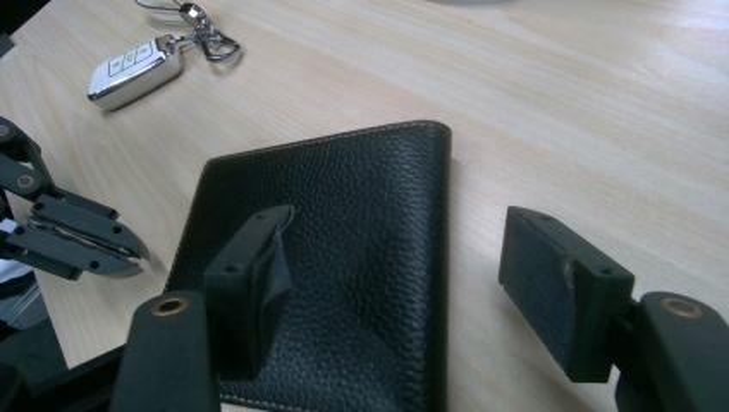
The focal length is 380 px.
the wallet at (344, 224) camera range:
13.4 cm
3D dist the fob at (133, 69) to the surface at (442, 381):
25.5 cm
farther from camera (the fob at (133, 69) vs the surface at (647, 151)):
The fob at (133, 69)
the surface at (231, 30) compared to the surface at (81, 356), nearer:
The surface at (81, 356)
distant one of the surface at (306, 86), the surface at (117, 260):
The surface at (306, 86)
